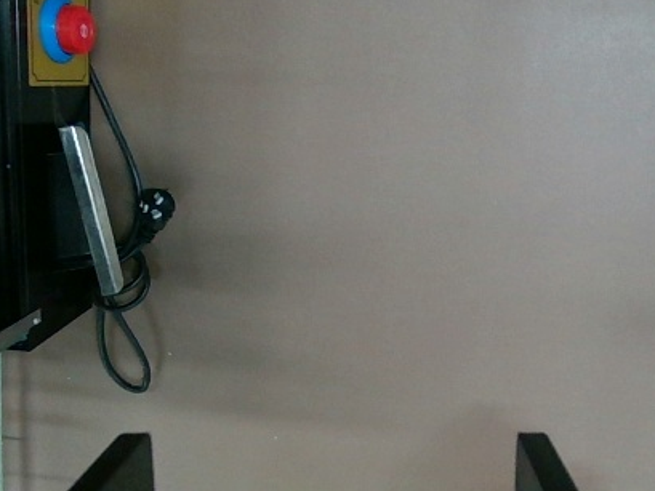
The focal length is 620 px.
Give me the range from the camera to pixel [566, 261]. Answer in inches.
Estimated at 23.7in.
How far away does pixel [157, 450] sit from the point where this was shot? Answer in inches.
It's 28.4in away.
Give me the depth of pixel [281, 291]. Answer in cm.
It's 65.4cm away.
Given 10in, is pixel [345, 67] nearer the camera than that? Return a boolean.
false
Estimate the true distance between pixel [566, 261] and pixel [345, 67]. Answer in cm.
roughly 29.0cm
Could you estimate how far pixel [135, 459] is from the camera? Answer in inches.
Close to 5.3in.
